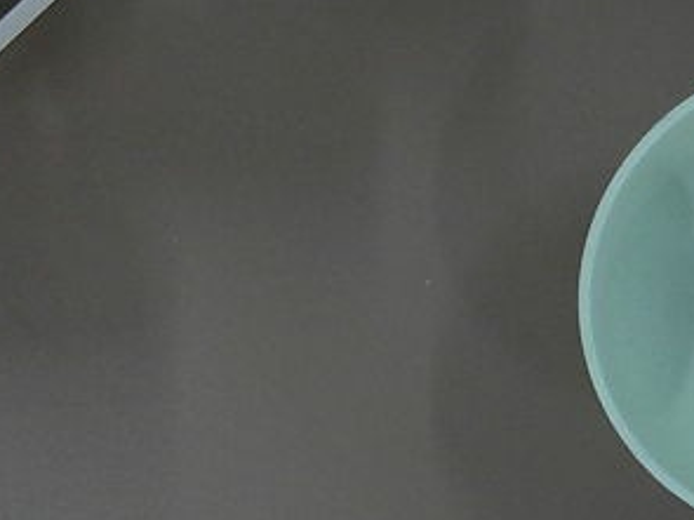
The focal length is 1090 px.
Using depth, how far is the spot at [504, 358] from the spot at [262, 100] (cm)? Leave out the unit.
12.2
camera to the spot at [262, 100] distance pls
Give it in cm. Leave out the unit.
38.1
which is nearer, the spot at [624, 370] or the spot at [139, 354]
spot at [624, 370]
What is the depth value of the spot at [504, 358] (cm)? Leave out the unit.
36.7
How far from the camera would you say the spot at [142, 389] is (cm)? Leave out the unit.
39.2
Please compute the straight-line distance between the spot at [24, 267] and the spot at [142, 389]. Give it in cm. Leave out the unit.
6.2
